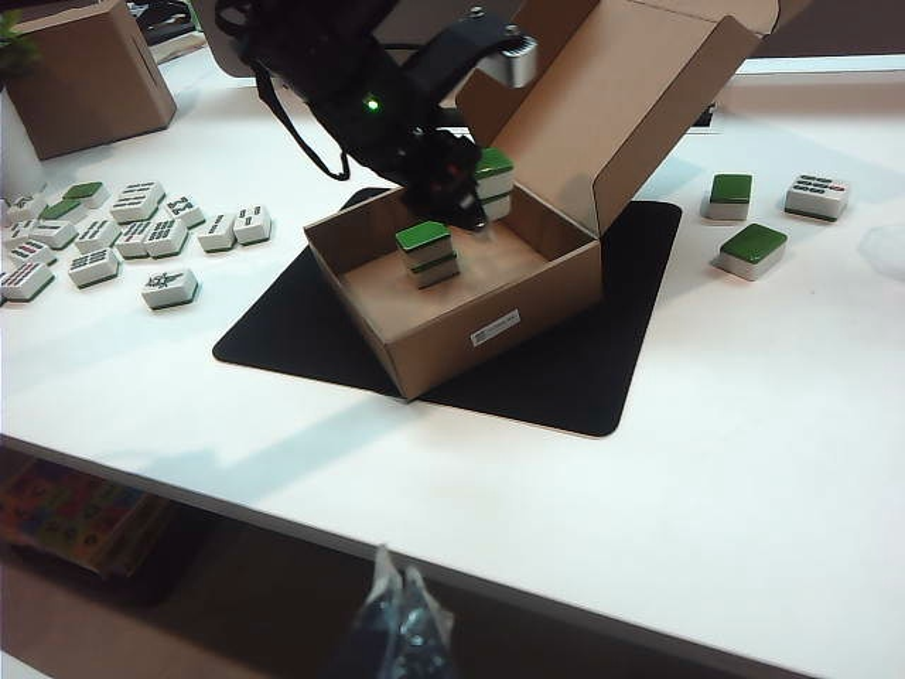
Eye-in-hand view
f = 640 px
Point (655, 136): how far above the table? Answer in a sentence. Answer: Its height is 130 millimeters.
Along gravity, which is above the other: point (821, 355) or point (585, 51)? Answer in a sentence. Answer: It's point (585, 51).
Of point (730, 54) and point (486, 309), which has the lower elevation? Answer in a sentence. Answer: It's point (486, 309).
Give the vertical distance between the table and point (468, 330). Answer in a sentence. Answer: Its height is 44 millimeters.
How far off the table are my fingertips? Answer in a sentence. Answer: The drop is 267 millimeters.
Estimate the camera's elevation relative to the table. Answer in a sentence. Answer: The camera is at 356 millimeters.
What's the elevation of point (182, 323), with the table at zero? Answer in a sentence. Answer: It's 0 millimeters up.
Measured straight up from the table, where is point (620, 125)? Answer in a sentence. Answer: Its height is 105 millimeters.
